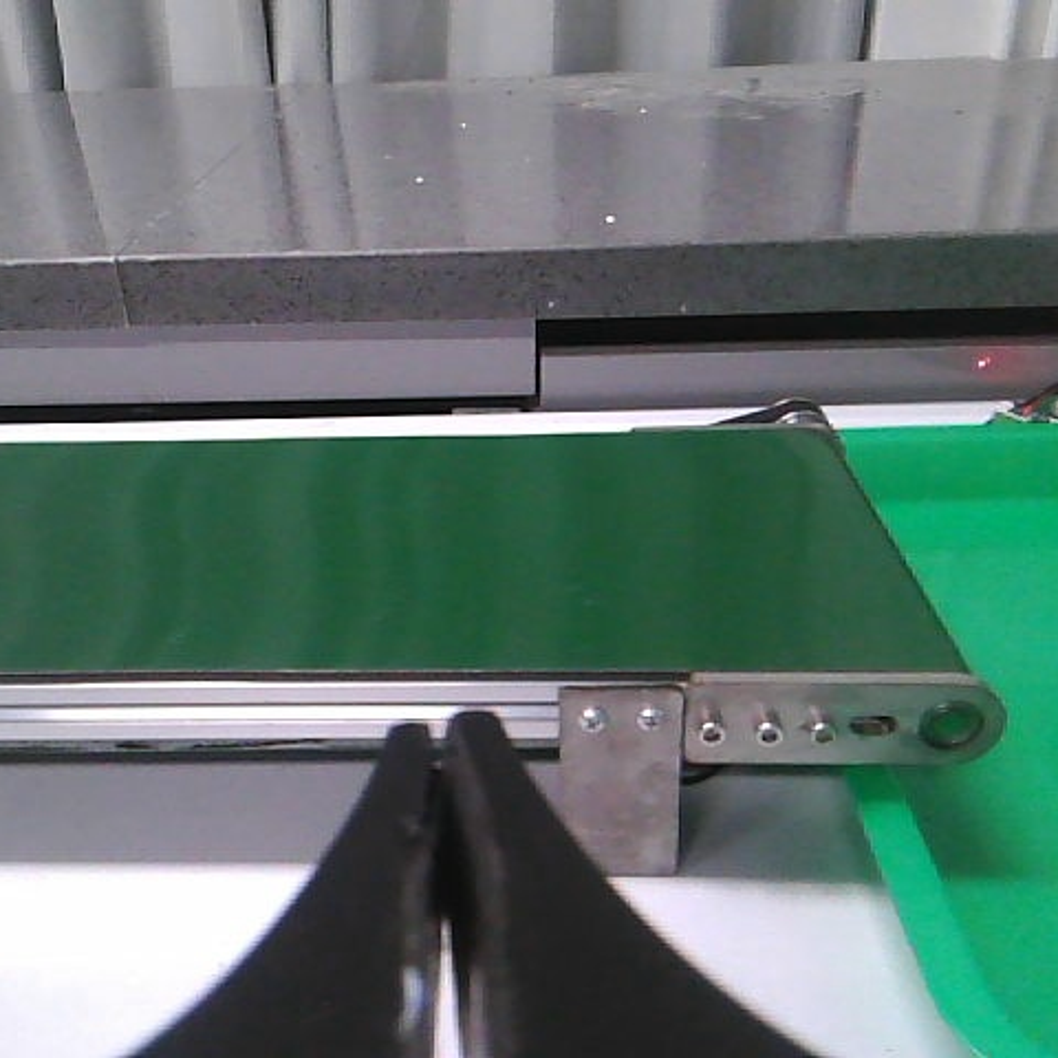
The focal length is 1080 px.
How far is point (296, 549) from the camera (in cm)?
35.7
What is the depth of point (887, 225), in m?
0.558
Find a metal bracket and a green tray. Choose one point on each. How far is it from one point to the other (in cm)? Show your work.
Metal bracket: at (620, 732), depth ≈ 29.7 cm
Green tray: at (1010, 854), depth ≈ 31.8 cm
Offset across the image ≈ 12.3 cm
Depth offset = 31.8 - 29.7 = 2.1 cm
Distance = sqrt(offset across the image^2 + depth offset^2) = sqrt(12.3^2 + 2.1^2) = 12.5 cm
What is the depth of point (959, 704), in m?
0.284
